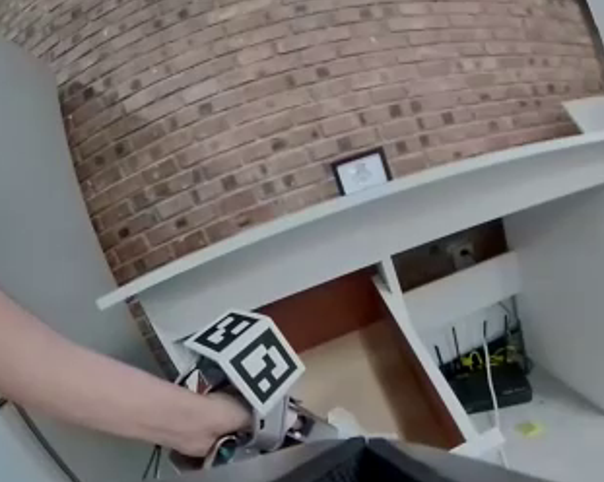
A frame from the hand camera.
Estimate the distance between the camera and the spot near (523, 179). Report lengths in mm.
about 359 mm
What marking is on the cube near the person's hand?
Black and white square marker patterns
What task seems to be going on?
Someone seems to be using a hand-held gripper at an open cabinet or drawer, but the exact task isn't clear.
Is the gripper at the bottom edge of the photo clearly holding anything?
Nothing that can be clearly seen
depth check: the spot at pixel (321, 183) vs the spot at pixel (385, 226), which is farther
the spot at pixel (321, 183)
